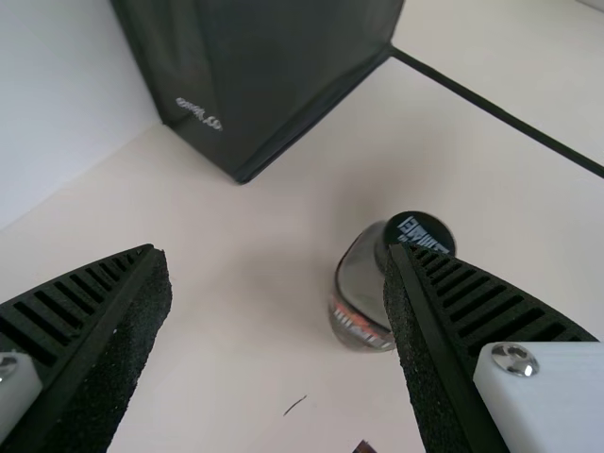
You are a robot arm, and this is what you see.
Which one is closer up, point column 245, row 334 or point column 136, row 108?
point column 245, row 334
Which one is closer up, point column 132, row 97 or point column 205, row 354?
point column 205, row 354
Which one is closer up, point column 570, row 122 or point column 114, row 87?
point column 114, row 87
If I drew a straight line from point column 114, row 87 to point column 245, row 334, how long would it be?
~0.267 m
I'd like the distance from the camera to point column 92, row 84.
~0.336 m
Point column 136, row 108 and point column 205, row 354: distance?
~0.262 m
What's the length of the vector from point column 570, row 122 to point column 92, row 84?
~0.533 m
